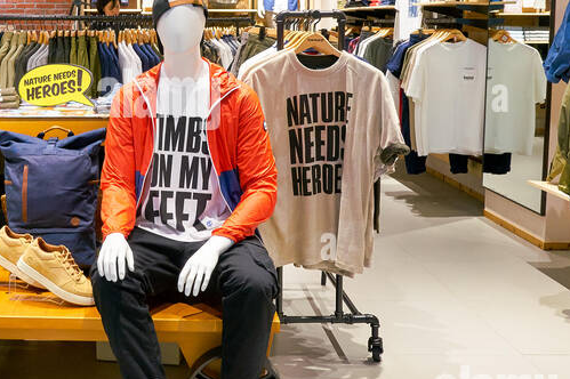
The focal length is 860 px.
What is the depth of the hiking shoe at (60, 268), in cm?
285.7
